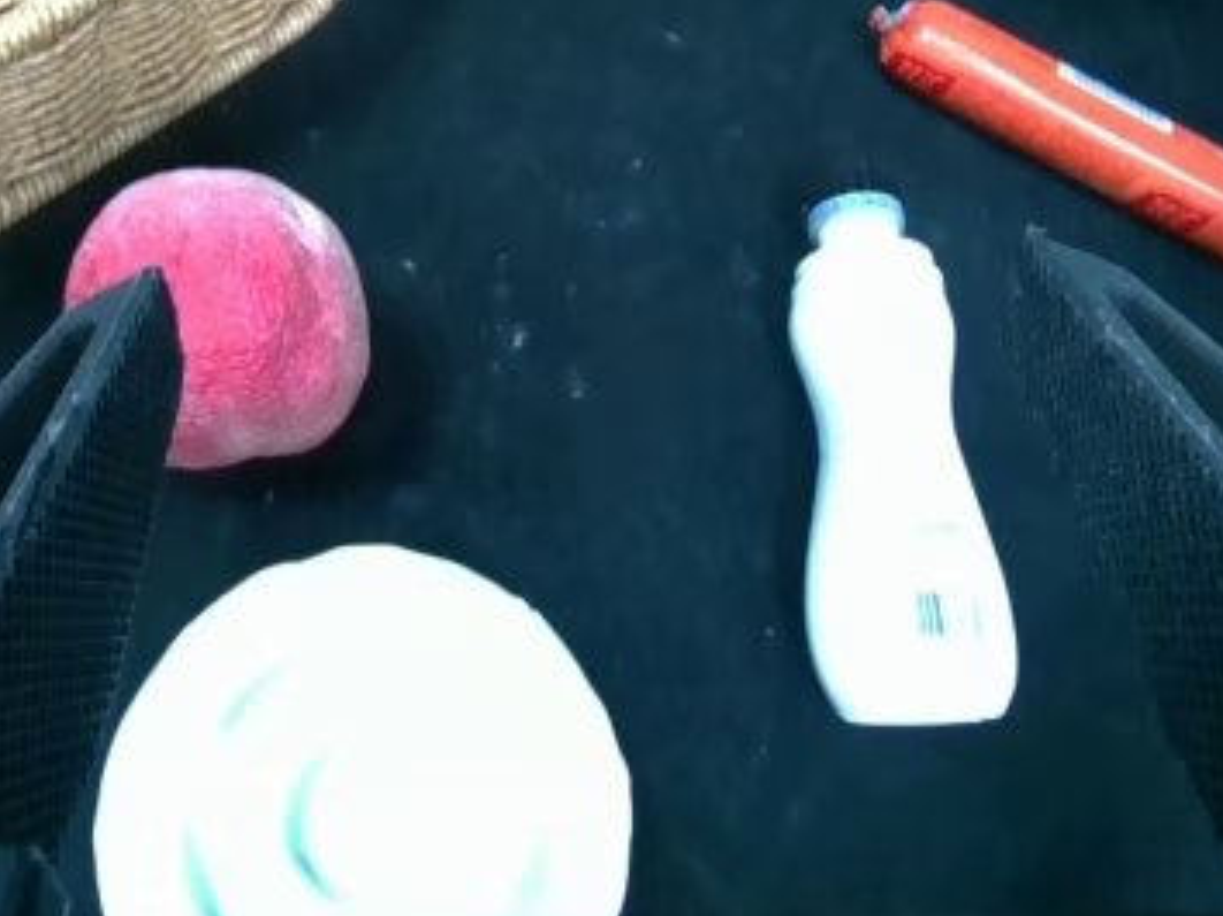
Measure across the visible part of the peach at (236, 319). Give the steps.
Real size ≈ 6.8 cm
Opposite edges: (143, 179), (319, 444)
Size in the image = sqrt((319 - 143)^2 + (444 - 179)^2) = 318 px
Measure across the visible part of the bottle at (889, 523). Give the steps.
Real size ≈ 13.8 cm
Opposite edges: (825, 200), (929, 722)
Size in the image = sqrt((929 - 825)^2 + (722 - 200)^2) = 532 px
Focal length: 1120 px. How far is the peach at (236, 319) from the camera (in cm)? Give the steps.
Depth = focal length * real size / size in the image = 1120 * 6.8 / 318 = 23.9 cm
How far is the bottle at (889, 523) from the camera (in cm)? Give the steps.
Depth = focal length * real size / size in the image = 1120 * 13.8 / 532 = 29.1 cm
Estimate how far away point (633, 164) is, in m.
0.330
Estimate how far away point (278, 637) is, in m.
0.227
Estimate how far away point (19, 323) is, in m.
0.282
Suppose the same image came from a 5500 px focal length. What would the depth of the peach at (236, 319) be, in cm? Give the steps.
Depth = focal length * real size / size in the image = 5500 * 6.8 / 318 = 117.6 cm
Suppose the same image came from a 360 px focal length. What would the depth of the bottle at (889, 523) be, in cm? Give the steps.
Depth = focal length * real size / size in the image = 360 * 13.8 / 532 = 9.3 cm
